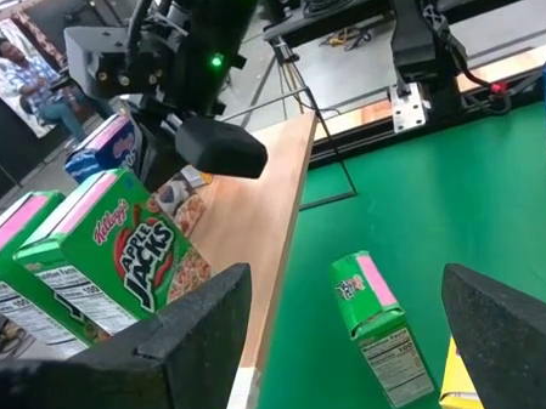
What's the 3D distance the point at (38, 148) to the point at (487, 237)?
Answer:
Somewhere around 5612 mm.
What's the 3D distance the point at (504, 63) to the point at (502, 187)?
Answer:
Somewhere around 321 mm.
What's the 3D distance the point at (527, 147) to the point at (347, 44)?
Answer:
Somewhere around 3642 mm.
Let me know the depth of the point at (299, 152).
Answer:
Somewhere near 443 mm.
